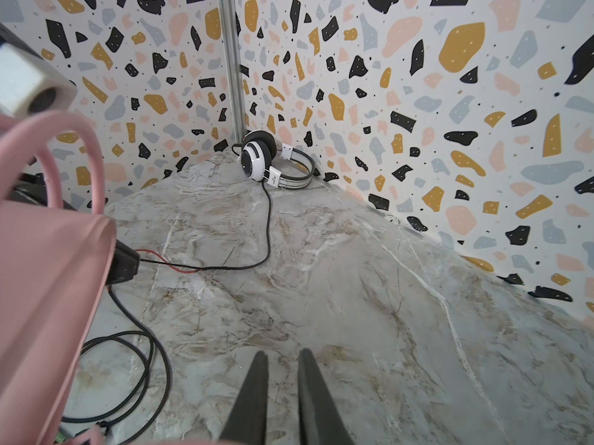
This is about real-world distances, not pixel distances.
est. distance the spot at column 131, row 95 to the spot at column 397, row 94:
624mm.
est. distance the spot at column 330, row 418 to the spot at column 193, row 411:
361mm.
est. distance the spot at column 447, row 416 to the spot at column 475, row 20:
532mm.
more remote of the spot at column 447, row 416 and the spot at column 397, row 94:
The spot at column 397, row 94.
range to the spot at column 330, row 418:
64mm.
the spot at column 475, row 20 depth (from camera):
387mm.
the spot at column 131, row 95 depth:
602mm.
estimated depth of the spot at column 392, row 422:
339mm.
